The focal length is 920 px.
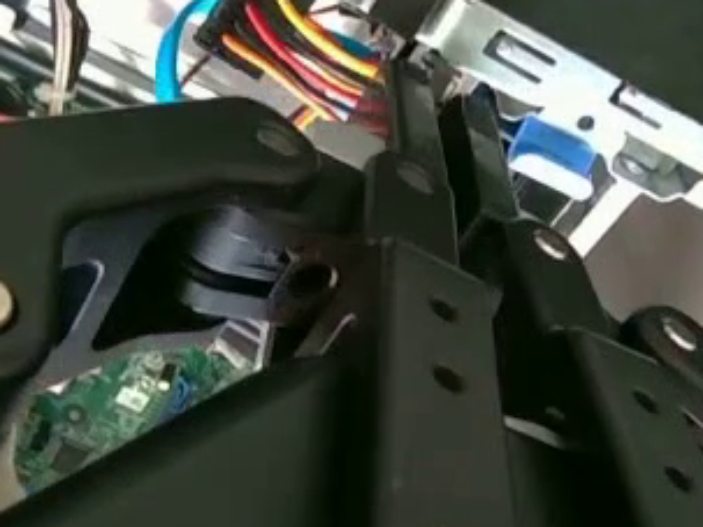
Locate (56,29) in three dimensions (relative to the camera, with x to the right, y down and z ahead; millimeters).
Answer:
(-87, -70, 268)

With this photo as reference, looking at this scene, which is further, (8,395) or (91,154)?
(91,154)

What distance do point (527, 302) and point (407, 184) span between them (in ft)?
0.077

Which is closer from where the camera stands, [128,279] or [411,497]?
[411,497]

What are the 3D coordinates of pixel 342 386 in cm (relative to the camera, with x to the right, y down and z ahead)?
(-0.1, 1.1, 8.7)

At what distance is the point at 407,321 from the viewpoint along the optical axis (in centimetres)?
8.9

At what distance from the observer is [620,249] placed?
0.297 m

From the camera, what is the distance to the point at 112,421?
0.433m

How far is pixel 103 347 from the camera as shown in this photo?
0.110 m

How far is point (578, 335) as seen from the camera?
106mm

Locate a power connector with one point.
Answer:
(291, 31)

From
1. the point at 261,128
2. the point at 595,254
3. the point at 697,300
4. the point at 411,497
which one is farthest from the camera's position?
the point at 595,254

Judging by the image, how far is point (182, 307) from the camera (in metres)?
0.116

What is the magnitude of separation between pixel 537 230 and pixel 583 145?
47 millimetres

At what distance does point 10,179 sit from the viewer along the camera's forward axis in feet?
0.282

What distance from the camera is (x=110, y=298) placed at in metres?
0.102

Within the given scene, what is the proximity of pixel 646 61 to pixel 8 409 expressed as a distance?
0.113 m
